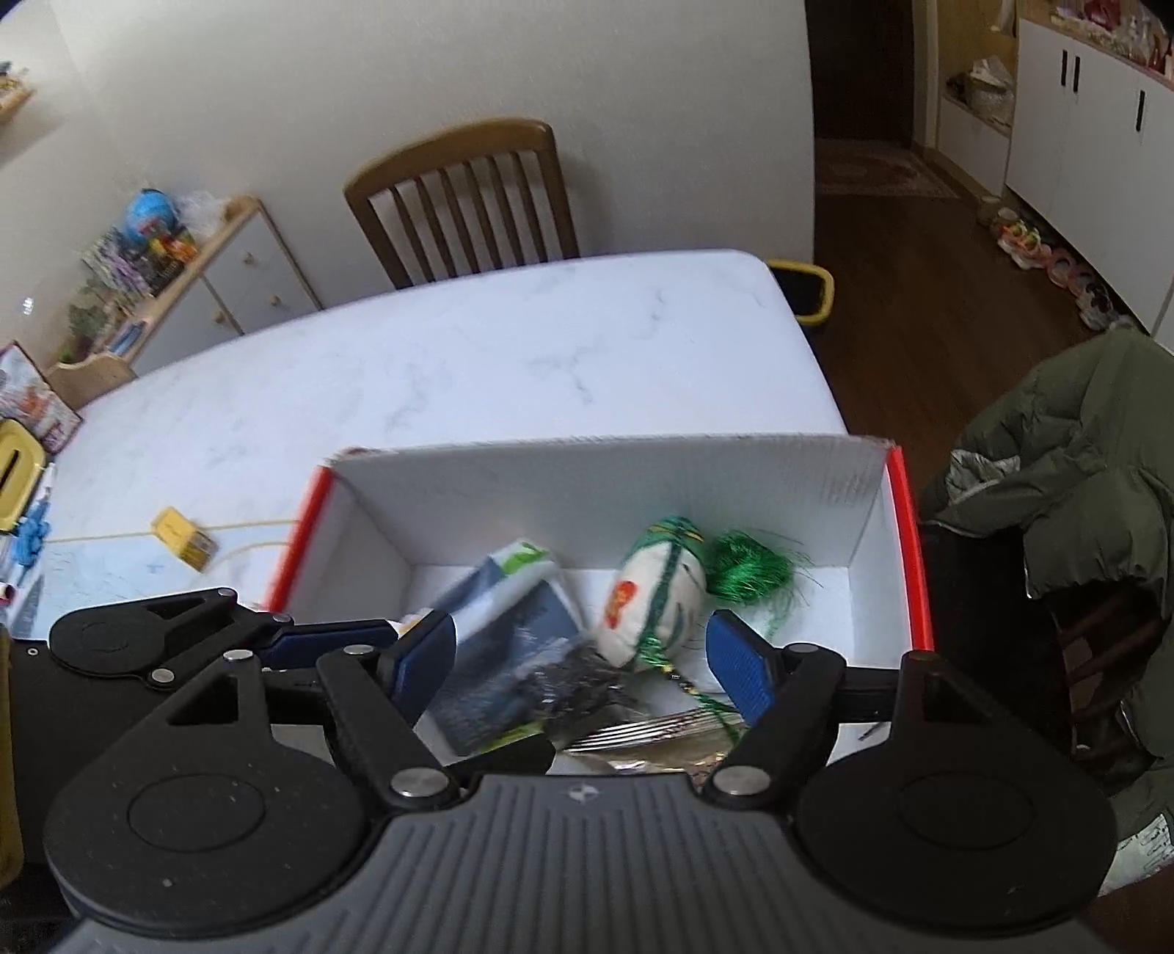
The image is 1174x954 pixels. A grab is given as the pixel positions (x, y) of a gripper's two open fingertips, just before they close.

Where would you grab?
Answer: [[173, 564], [203, 519]]

